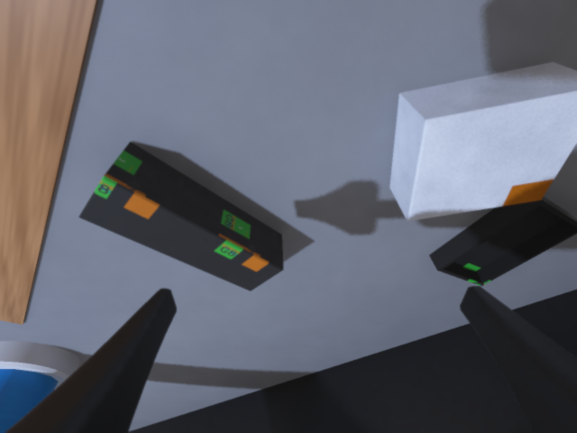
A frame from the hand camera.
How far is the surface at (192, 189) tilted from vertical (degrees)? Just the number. 0
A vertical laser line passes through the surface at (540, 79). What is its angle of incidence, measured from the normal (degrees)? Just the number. 90
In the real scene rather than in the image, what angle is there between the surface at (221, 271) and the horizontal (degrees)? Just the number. 0
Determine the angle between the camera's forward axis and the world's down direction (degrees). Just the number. 44
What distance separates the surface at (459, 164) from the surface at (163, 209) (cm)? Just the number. 12.9
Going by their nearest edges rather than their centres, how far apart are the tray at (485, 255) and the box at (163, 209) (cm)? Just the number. 11.5
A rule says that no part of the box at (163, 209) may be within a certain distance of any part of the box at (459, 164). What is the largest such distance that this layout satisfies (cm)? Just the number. 7.3
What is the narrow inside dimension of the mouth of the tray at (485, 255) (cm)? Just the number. 4.6
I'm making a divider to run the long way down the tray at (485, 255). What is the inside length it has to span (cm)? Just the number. 6.8
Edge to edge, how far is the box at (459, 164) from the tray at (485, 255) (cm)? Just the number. 2.5
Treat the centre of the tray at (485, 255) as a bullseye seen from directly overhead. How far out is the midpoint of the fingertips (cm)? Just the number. 14.9
